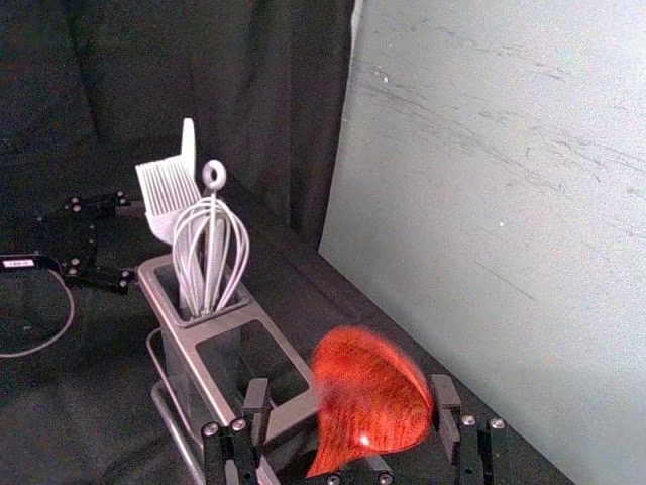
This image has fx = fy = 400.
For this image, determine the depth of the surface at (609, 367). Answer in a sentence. The range from the camera to the surface at (609, 367) is 609 mm.
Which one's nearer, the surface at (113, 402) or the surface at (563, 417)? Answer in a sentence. In the depth comparison of the surface at (113, 402) and the surface at (563, 417), the closer one is the surface at (113, 402).
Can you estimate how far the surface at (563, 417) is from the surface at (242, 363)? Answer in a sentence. The surface at (242, 363) and the surface at (563, 417) sit about 693 mm from each other.
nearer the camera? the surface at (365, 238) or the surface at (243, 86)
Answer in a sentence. Measured from the camera, the closer of the surface at (365, 238) and the surface at (243, 86) is the surface at (243, 86).
